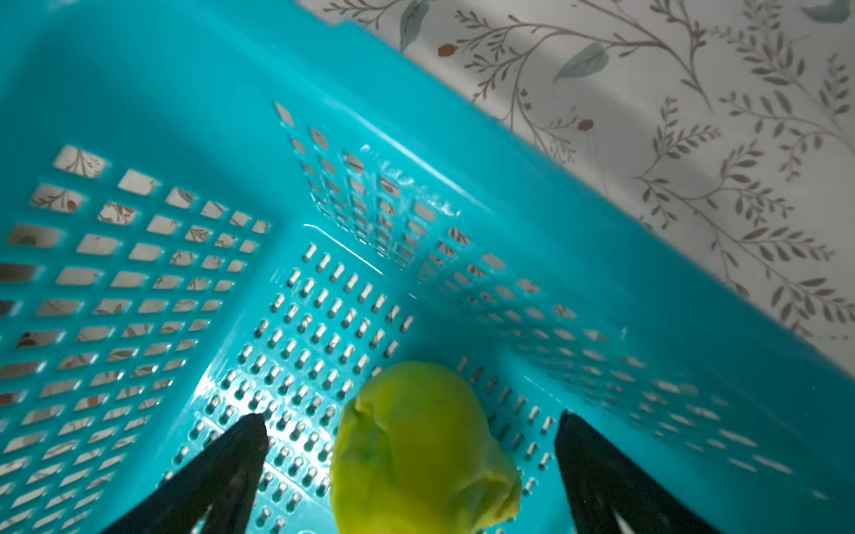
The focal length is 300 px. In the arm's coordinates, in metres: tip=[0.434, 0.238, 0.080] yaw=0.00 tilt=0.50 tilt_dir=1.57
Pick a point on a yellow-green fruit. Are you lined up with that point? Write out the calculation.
Yellow-green fruit: at (423, 473)
Spot straight below the gripper: (409, 365)
Error right in the picture ~ 0.005 m
Error up in the picture ~ -0.015 m
Picture right, in the arm's axes = (cos(yaw), sin(yaw)) = (cos(0.00), sin(0.00)) = (1.000, 0.000)
Picture up, in the arm's axes = (-sin(yaw), cos(yaw)) = (0.000, 1.000)
Move = error right * picture right + error up * picture up = 0.005 * (1.000, 0.000) + (-0.015) * (0.000, 1.000) = (0.005, -0.015) m
Goal = tip + move = (0.434, 0.238) + (0.005, -0.015) = (0.439, 0.223) m
Length of the move = sqrt(0.005**2 + (-0.015)**2) = 0.016 m
Lined up (within 0.02 m)? 0.016 < 0.02, so yes
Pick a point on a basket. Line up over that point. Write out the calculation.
Basket: at (274, 221)
Spot straight below the gripper: (409, 365)
Error right in the picture ~ -0.066 m
Error up in the picture ~ 0.070 m
Picture right, in the arm's axes = (cos(yaw), sin(yaw)) = (cos(0.00), sin(0.00)) = (1.000, 0.000)
Picture up, in the arm's axes = (-sin(yaw), cos(yaw)) = (0.000, 1.000)
Move = error right * picture right + error up * picture up = -0.066 * (1.000, 0.000) + 0.070 * (0.000, 1.000) = (-0.066, 0.070) m
Goal = tip + move = (0.434, 0.238) + (-0.066, 0.070) = (0.368, 0.308) m
Length of the move = sqrt((-0.066)**2 + 0.070**2) = 0.096 m
Lined up to begin with (within 0.02 m)? 0.096 >= 0.02, so no
